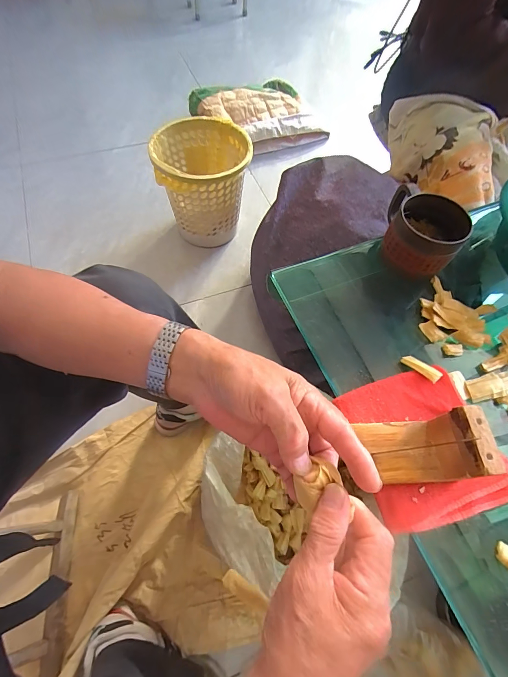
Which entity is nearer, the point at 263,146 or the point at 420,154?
the point at 420,154

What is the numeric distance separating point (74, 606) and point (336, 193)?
97.5 cm

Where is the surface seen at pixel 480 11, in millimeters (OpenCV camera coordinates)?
(429, -620, 614)

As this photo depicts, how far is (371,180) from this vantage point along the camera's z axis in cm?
67.7

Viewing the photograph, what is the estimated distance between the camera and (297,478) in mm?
239

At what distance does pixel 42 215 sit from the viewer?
137.2 cm

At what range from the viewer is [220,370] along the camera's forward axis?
0.805ft

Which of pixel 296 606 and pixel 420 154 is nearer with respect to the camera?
pixel 296 606

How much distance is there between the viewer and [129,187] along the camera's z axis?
113.7cm

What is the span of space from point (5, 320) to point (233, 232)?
831mm

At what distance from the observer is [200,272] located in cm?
97.9

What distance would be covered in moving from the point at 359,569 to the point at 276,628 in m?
0.062

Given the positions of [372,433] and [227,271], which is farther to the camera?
[227,271]

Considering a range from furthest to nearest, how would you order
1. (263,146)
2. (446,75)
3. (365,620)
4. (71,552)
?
(263,146)
(446,75)
(71,552)
(365,620)

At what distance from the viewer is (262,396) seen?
225 millimetres

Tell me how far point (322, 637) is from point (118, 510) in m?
0.623

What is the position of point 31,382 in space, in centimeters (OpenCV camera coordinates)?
(-27.2, 5.4, 39.6)

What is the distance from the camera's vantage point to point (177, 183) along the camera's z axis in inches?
31.20

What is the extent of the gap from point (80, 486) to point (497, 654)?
2.603ft

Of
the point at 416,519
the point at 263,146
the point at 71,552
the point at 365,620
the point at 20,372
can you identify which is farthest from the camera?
the point at 263,146

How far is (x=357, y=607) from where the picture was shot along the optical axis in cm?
19.4

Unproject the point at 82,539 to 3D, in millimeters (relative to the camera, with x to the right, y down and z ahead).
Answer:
(-348, 408, 658)

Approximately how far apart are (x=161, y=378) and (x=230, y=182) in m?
0.701
